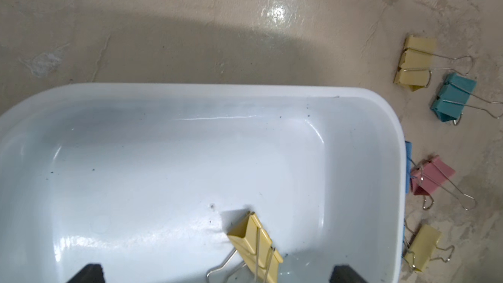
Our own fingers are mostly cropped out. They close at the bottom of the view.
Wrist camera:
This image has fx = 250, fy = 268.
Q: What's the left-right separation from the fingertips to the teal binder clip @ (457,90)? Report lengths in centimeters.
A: 28.4 centimetres right.
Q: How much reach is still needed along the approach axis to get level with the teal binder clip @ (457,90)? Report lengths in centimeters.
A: 22.9 centimetres.
